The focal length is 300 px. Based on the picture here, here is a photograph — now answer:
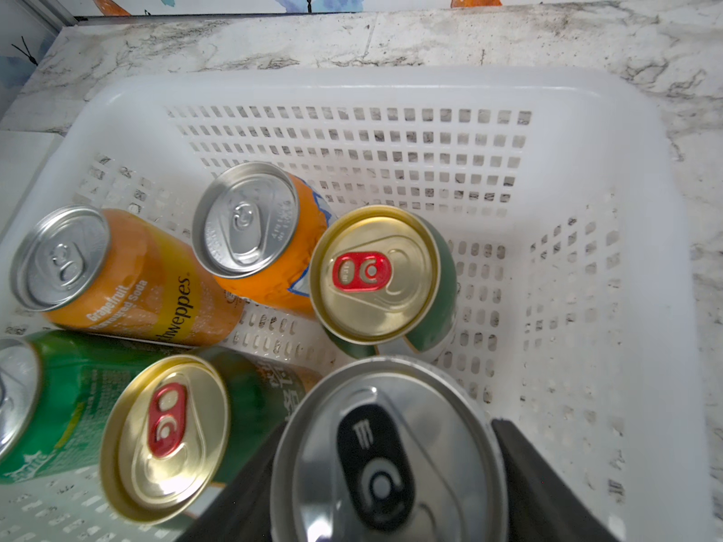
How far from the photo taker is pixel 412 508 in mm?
65

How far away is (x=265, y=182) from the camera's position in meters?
0.145

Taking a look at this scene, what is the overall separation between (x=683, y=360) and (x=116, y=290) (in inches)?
9.53

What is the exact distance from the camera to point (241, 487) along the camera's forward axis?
0.074 m

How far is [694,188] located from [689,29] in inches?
5.87

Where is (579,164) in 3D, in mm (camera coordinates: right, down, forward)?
(117, -53, 153)

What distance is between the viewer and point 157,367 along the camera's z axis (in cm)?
12.8

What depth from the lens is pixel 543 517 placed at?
0.060m

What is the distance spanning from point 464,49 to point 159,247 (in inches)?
12.23

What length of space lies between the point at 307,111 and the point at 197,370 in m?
0.150

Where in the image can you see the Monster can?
(387, 450)

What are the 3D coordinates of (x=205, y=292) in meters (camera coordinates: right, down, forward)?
(-0.101, 0.013, 0.209)

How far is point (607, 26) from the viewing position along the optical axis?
0.849 feet

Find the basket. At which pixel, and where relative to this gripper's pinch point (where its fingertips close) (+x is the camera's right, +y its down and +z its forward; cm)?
(645, 211), offset (10.6, -7.3, 1.8)

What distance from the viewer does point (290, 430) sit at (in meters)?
0.075

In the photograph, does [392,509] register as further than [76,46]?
No

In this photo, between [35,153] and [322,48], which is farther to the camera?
[35,153]

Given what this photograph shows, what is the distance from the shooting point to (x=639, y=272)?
0.358 feet

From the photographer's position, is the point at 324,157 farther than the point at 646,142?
Yes
